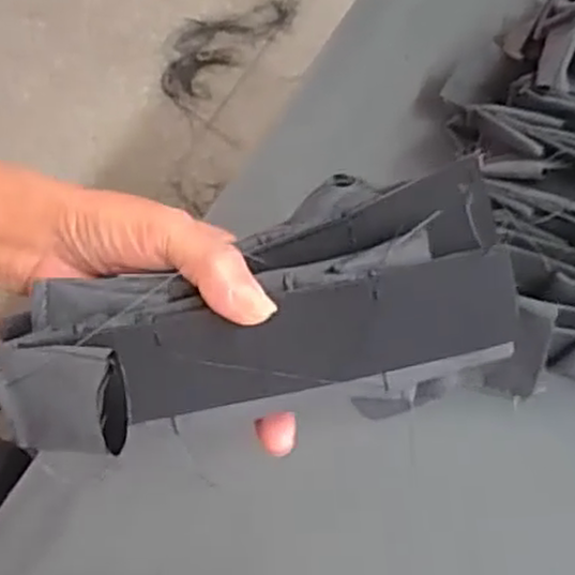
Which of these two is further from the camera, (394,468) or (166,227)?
(394,468)

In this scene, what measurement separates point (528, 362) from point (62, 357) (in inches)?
7.01

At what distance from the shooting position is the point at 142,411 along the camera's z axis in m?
0.282

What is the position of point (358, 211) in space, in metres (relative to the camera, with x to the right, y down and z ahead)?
(0.025, -0.028, 0.303)

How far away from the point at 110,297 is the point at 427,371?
0.122 meters

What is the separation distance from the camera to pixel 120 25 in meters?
1.774

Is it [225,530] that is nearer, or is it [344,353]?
[344,353]

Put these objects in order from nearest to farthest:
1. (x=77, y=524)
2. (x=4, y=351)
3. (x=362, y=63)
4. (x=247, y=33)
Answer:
(x=4, y=351) → (x=77, y=524) → (x=362, y=63) → (x=247, y=33)

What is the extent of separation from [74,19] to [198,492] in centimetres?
160.8

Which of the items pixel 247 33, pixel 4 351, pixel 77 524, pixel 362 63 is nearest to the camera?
pixel 4 351

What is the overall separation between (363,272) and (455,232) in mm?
37

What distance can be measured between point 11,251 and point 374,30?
0.388m

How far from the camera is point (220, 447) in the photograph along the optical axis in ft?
1.415

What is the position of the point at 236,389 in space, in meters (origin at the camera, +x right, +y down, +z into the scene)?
(-0.019, 0.038, 0.287)

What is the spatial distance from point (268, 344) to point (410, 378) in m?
0.057

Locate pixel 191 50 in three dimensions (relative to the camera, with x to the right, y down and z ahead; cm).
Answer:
(-21.5, -51.6, 172.0)

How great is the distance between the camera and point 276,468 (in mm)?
431

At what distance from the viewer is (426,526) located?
44.0 cm

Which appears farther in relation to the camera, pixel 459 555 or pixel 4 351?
pixel 459 555

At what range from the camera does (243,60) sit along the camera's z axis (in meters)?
1.729

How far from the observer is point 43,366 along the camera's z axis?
270 millimetres

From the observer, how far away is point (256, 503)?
0.428 m

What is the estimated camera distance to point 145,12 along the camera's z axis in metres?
1.763
